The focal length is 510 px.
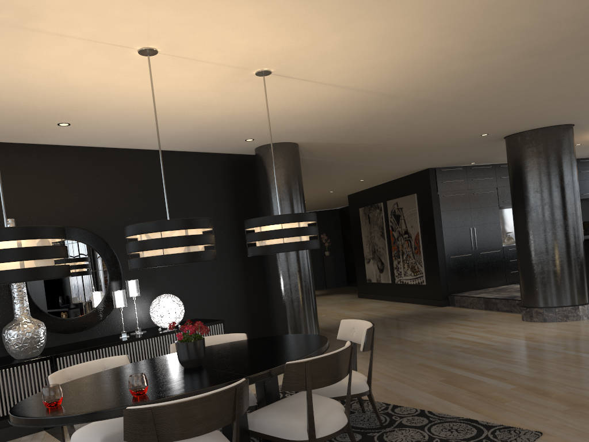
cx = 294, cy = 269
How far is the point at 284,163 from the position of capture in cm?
611

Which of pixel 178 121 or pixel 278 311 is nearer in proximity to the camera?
pixel 178 121

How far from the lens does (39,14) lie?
2.54 metres

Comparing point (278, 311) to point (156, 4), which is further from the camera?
point (278, 311)

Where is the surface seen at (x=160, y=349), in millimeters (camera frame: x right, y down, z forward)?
(-1321, 789, 5015)

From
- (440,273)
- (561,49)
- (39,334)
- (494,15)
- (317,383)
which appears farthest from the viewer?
(440,273)

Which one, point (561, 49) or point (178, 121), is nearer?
point (561, 49)

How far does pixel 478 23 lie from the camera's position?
10.7 feet

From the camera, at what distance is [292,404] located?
3.25m

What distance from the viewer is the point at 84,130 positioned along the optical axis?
4655 millimetres

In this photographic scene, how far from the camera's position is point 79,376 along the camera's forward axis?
11.5ft

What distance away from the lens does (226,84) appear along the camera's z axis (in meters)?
3.86

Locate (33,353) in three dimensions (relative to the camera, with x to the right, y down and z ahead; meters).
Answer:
(-2.24, 0.72, 4.36)

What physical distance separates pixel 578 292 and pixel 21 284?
22.7ft

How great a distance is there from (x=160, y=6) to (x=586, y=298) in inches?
269

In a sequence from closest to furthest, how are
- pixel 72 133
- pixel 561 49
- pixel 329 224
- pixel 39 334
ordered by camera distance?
pixel 561 49 → pixel 39 334 → pixel 72 133 → pixel 329 224

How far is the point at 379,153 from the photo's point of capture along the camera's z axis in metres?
7.64

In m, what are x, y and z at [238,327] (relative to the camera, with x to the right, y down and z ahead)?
(-0.70, 0.72, 6.36)

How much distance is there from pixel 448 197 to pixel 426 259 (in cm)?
131

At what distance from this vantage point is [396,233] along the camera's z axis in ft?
37.0

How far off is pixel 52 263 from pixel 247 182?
13.6 feet

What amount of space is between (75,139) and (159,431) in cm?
363

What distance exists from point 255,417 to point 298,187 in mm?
3620
